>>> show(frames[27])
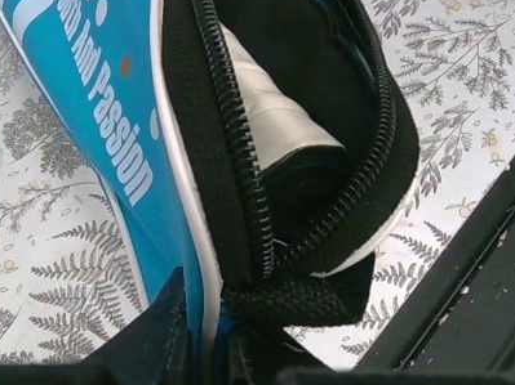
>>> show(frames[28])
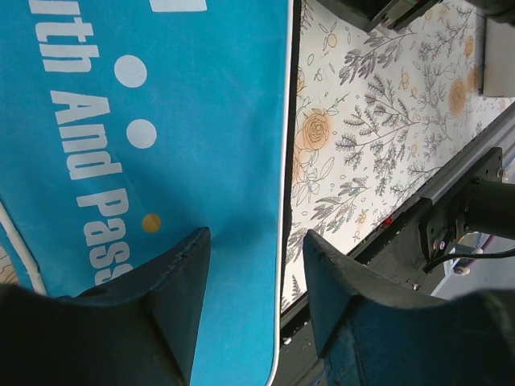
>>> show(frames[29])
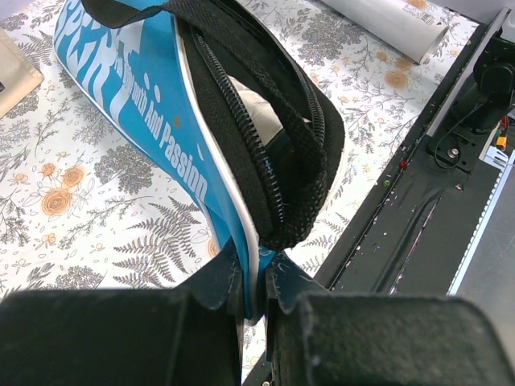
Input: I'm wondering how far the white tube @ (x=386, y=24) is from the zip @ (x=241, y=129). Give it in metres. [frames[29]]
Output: 0.551 m
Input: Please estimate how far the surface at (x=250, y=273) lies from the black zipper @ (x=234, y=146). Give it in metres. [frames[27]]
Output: 0.027 m
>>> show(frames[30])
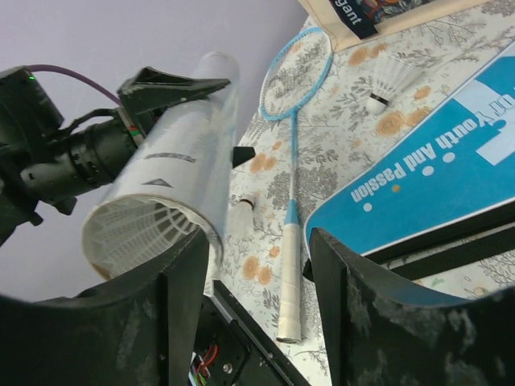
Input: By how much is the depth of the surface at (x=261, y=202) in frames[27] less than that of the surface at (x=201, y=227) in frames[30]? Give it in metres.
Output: 0.042 m
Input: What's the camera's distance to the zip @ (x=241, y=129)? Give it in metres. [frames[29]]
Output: 0.106 m
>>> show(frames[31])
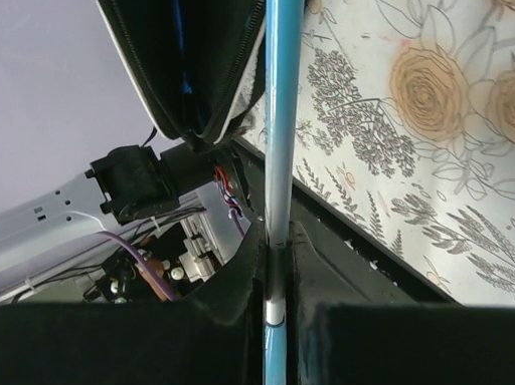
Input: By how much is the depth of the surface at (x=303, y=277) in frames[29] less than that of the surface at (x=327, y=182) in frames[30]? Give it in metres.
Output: 0.381 m
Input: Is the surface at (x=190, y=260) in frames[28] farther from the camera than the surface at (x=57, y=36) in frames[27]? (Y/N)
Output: N
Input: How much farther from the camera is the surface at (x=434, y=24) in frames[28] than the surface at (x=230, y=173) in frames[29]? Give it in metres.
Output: 0.189 m
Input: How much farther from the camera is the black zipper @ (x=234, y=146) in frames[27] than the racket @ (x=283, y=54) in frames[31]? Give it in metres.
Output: 0.029 m
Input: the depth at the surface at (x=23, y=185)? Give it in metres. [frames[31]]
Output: 0.741 m
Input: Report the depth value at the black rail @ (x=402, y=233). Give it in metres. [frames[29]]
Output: 0.418 m
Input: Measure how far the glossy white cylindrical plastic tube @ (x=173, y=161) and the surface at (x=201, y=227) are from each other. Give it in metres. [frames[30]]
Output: 0.040 m
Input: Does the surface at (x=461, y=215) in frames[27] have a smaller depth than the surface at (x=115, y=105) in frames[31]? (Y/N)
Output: Y
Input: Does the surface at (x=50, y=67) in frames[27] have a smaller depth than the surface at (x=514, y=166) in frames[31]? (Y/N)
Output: N
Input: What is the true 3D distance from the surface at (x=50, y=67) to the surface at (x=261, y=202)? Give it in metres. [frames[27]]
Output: 0.191 m
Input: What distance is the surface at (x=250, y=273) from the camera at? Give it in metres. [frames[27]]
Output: 0.101 m
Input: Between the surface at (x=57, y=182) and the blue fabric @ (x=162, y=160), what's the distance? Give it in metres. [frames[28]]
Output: 0.040 m
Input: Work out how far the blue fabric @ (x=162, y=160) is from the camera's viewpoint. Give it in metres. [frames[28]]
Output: 0.133 m
